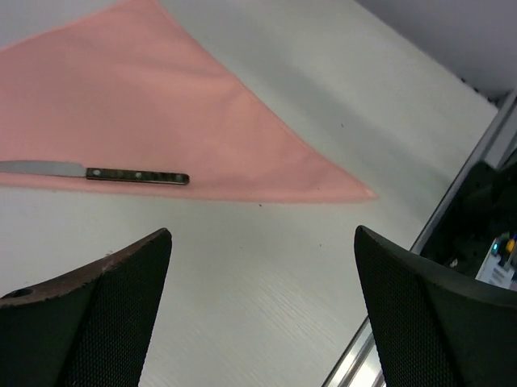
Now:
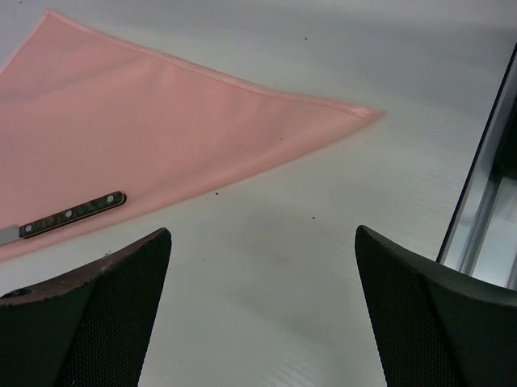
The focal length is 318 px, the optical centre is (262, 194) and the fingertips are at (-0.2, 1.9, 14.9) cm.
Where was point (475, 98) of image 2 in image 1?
[422, 210]
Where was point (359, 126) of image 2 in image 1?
[364, 199]
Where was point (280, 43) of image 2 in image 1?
[326, 121]
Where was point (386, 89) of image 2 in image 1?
[384, 183]
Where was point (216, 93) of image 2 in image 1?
[276, 134]
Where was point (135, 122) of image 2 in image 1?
[207, 126]
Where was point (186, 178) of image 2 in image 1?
[240, 186]
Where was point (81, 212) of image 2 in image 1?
[150, 178]
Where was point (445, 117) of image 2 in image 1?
[406, 214]
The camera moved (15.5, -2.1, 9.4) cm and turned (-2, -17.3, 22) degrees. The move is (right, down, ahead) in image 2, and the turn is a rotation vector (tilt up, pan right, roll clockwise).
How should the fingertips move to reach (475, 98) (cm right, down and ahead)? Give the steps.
In image 1: (422, 210)
Lens distortion: small
With the camera's turn undone = (422, 210) rotated by (2, 17.3, -22) degrees = (557, 104)
Disparity in x = 557 - 475 = 82 px
Pixels from centre = 557 - 262 = 295 px
Depth = (focal length * move right - pixels from centre * move ahead) / disparity = (318 * 15.5 - 295 * 9.4) / 82 = (4929 - 2773) / 82 = 2156 / 82 = 26.3 cm
Right of the camera ~ 17.8 cm
Down from the camera ~ -8.1 cm
From the fingertips = (right, down, depth) - fingertips = (17.8, -8.1, 26.3) - (-0.2, 1.9, 14.9) = (18.0, -10.0, 11.4) cm
Between the fingers? no
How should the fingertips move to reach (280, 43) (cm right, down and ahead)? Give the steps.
In image 1: (326, 121)
Lens distortion: small
With the camera's turn undone = (326, 121) rotated by (2, 17.3, -22) degrees = (395, 61)
Disparity in x = 395 - 280 = 115 px
Pixels from centre = 395 - 262 = 133 px
Depth = (focal length * move right - pixels from centre * move ahead) / disparity = (318 * 15.5 - 133 * 9.4) / 115 = (4929 - 1250.2) / 115 = 3678.8 / 115 = 32.0 cm
Right of the camera ~ 1.8 cm
Down from the camera ~ -15.4 cm
From the fingertips = (right, down, depth) - fingertips = (1.8, -15.4, 32.0) - (-0.2, 1.9, 14.9) = (2.0, -17.3, 17.1) cm
Between the fingers? no
